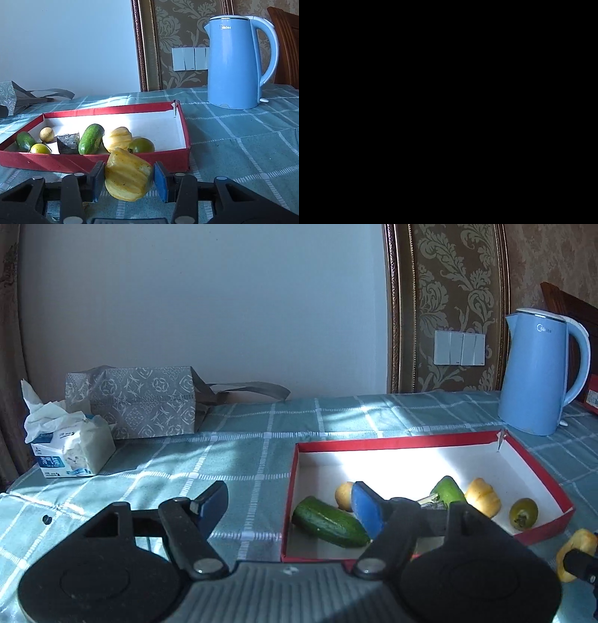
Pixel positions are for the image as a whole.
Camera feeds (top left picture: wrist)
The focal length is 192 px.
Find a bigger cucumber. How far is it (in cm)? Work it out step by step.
Position in the image: (91, 138)
Edges: (82, 135), (100, 145)
Apparent size = √((100 - 82)² + (145 - 135)²) = 21 px
Real size ≈ 3.2 cm
Distance = focal length · real size / apparent size = 192 · 3.2 / 21 = 29.3 cm
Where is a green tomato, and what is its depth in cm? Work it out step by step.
Position in the image: (141, 145)
Edges: (129, 145), (153, 144)
Apparent size = √((153 - 129)² + (145 - 144)²) = 24 px
Real size ≈ 3.3 cm
Distance = focal length · real size / apparent size = 192 · 3.3 / 24 = 26.4 cm
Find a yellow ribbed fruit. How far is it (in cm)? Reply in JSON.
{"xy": [117, 138], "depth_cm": 29.1}
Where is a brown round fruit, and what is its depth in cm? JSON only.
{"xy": [46, 134], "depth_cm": 33.9}
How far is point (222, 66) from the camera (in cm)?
41.4
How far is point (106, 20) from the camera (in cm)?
68.5
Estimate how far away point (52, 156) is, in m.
0.240
